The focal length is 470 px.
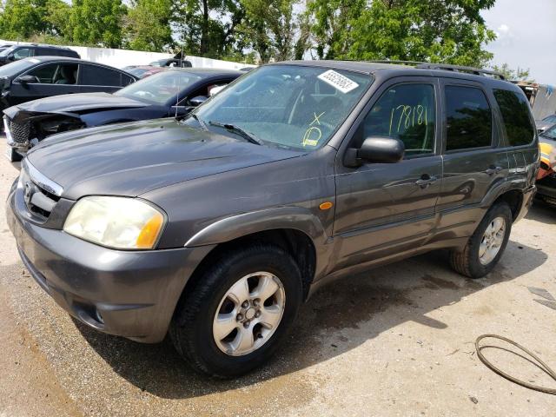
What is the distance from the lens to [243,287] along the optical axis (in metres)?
2.53

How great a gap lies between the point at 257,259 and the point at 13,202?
1510 millimetres

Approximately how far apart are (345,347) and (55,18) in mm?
54652

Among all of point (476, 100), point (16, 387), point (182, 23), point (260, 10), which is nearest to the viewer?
point (16, 387)

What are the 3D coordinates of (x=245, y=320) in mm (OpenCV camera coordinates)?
(-180, 618, 2617)

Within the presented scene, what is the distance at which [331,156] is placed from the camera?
2844 mm

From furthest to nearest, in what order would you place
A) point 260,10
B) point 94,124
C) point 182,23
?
point 182,23 → point 260,10 → point 94,124

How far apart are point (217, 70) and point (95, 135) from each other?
4046 millimetres

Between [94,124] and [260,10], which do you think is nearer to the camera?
[94,124]

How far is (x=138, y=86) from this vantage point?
677 cm

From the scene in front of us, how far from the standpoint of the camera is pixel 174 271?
7.22 ft

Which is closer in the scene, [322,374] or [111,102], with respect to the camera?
[322,374]

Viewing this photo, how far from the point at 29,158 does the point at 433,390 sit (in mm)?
2824

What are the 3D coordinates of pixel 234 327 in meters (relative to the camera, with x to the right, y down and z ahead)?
(-0.24, 0.65, 2.58)

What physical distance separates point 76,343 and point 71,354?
0.11 meters

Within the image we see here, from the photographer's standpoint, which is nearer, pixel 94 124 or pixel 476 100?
pixel 476 100

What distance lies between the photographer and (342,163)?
9.47 feet

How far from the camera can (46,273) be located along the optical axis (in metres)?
2.33

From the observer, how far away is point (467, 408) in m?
2.71

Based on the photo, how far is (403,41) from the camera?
672 inches

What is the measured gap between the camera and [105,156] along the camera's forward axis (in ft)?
8.59

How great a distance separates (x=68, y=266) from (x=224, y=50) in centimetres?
4080

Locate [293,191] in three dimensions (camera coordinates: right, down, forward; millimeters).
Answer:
(84, -94, 2625)
